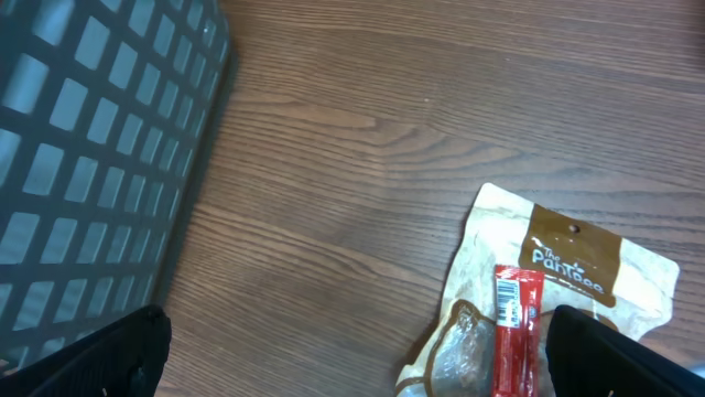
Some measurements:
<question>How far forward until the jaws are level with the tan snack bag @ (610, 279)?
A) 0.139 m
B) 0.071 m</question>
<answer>A</answer>
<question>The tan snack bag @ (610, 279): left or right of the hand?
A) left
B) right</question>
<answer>B</answer>
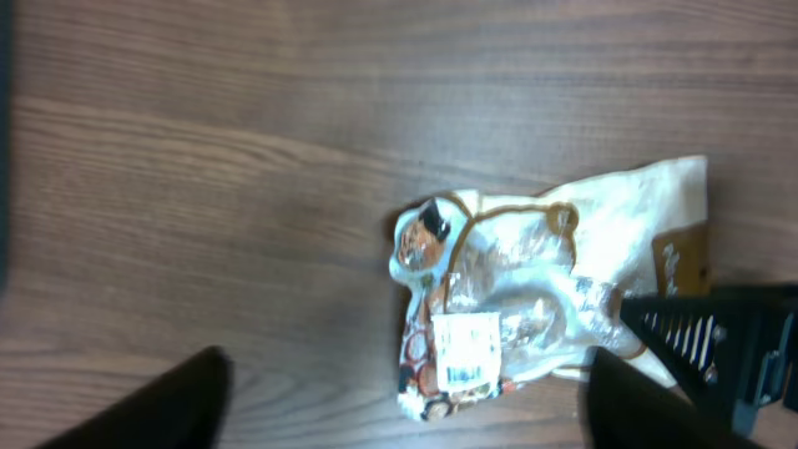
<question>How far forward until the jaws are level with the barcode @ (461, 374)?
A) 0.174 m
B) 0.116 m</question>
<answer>B</answer>
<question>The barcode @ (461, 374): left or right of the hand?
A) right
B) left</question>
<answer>A</answer>
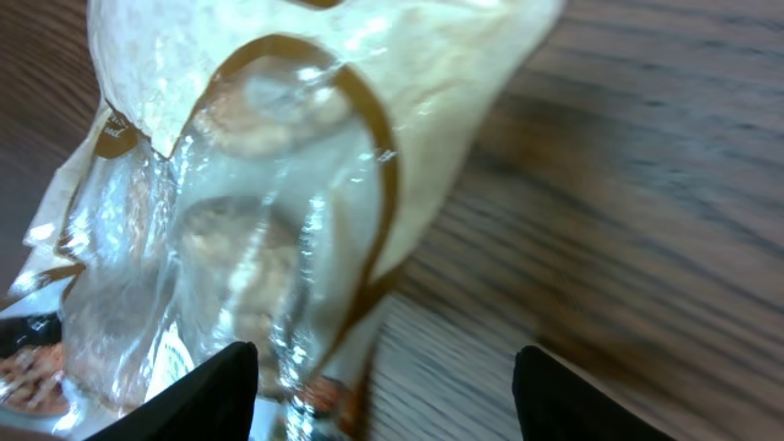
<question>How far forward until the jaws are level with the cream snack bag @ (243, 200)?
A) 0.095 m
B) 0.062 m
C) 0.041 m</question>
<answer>C</answer>
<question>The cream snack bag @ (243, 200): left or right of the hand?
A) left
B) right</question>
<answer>A</answer>
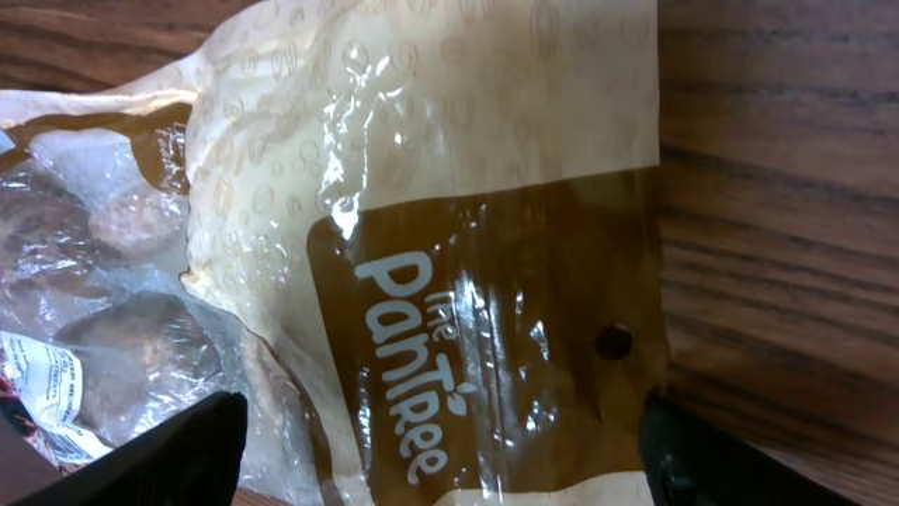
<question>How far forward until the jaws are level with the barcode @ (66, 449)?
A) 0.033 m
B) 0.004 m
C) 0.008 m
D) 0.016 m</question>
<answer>A</answer>
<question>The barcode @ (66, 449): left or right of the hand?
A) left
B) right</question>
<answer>A</answer>
